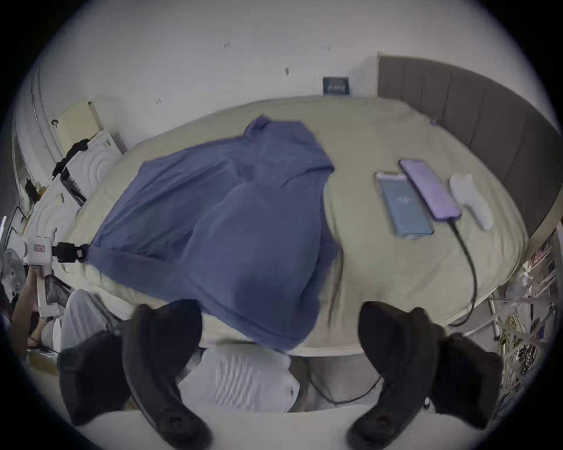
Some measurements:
1. Can you measure pixel (346, 130) to pixel (386, 176) in mm?
About 204 mm.
2. Can you measure pixel (311, 351) to pixel (307, 109) in mm?
About 720 mm.
3. Can you measure pixel (291, 103) to pixel (269, 314) in mm?
About 847 mm.
4. please estimate depth for pixel (269, 314)
Use mm.
About 157 mm.
5. Which is the far one, pixel (291, 103) or pixel (185, 236)?
Pixel (291, 103).
6. Depth of pixel (307, 109) from the viewer in mm?
About 547 mm.
